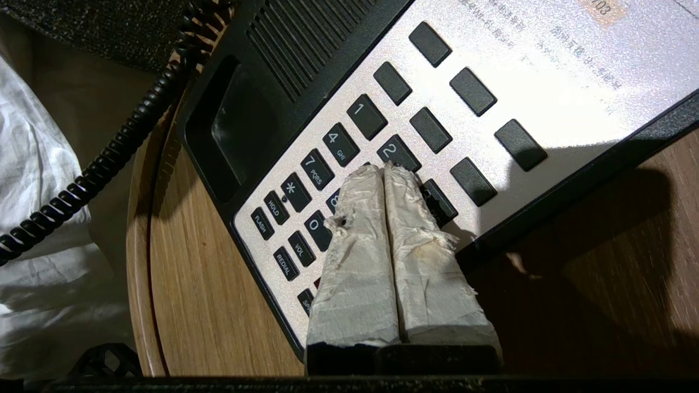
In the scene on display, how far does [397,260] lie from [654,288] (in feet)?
0.355

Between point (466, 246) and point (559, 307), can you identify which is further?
point (559, 307)

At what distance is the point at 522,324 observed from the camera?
148 millimetres

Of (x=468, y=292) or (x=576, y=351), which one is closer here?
(x=468, y=292)

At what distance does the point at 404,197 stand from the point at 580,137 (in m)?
0.051

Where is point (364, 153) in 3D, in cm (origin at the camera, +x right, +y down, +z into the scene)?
(0.6, -1.8, 13.2)

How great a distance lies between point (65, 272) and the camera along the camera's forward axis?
418 millimetres

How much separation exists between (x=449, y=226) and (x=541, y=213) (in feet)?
0.091

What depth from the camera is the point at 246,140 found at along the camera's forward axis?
18.1 centimetres

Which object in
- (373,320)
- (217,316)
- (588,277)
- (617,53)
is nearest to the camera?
(373,320)

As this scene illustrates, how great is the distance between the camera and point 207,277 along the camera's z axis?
0.782 ft

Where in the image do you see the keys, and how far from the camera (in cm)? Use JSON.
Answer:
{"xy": [339, 145], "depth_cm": 13.7}

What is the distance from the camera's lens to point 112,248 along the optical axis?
1.445ft

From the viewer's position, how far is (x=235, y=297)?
22.4cm

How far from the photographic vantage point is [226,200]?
18.2 centimetres

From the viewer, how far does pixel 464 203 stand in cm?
11.4

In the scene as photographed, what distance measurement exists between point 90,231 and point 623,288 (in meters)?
0.495

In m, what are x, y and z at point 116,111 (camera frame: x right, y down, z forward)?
(-0.257, -0.100, 0.394)
